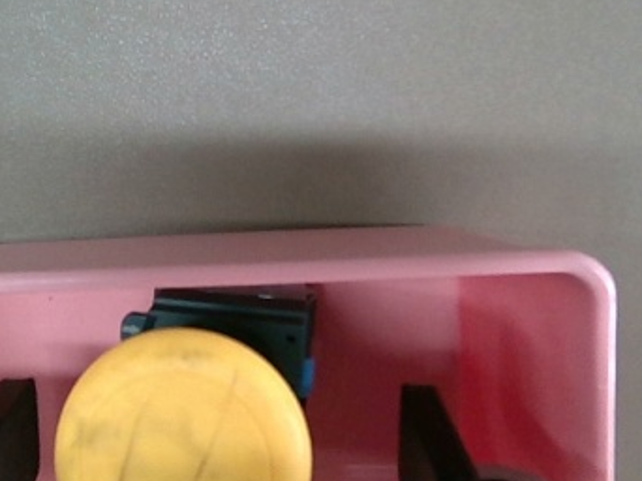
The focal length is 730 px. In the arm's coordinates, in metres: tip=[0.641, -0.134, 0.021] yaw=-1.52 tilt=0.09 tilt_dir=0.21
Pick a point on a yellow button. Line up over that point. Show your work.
Yellow button: pixel (181, 446)
Where the gripper would land: (223, 412)
Offset right in the picture: about -0.001 m
Offset up in the picture: about 0.017 m, after correcting for the viewing angle (in raw pixels, the point is below the landing spot)
Picture right, in the arm's axes = (cos(yaw), sin(yaw)) = (cos(-1.52), sin(-1.52)) = (0.051, -0.999)
Picture up, in the arm's axes = (-sin(yaw), cos(yaw)) = (0.999, 0.051)
Move = offset right * picture right + offset up * picture up = -0.001 * (0.051, -0.999) + 0.017 * (0.999, 0.051) = (0.017, 0.002) m
Target = tip + move = (0.641, -0.134) + (0.017, 0.002) = (0.658, -0.132) m
Length of the move = sqrt(0.017^2 + 0.002^2) = 0.017 m
Already lined up (within 0.02 m)? 0.017 < 0.02, so yes
